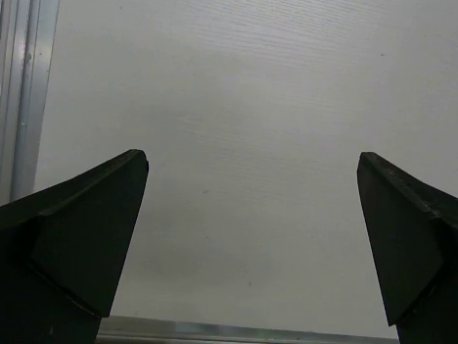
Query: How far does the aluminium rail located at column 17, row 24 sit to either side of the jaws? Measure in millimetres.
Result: 213mm left or so.
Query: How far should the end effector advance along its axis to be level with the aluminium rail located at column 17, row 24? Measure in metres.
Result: Estimated 0.191m.
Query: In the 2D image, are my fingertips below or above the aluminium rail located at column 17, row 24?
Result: The fingertips appear below the aluminium rail located at column 17, row 24 in the 2D image.
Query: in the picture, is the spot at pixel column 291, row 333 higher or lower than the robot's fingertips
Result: In the picture, the spot at pixel column 291, row 333 appears lower than the robot's fingertips.
